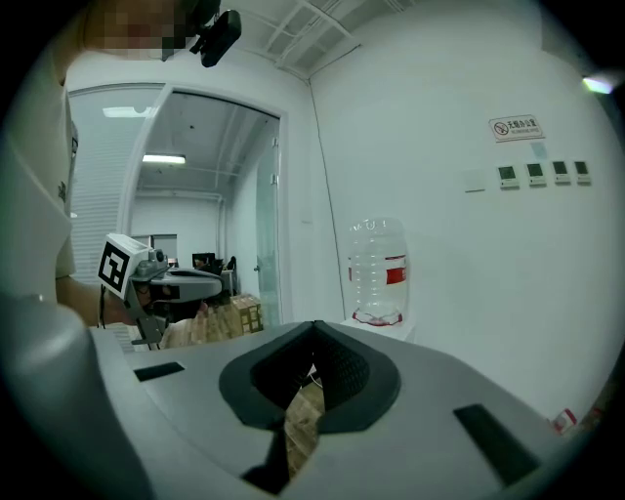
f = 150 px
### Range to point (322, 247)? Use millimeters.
1068 millimeters

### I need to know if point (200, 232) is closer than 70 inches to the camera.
No

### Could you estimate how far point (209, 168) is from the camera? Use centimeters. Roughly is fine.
312 centimeters

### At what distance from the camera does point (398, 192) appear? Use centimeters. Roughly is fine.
65 centimeters

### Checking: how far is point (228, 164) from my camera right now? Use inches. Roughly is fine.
116 inches

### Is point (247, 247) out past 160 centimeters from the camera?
Yes

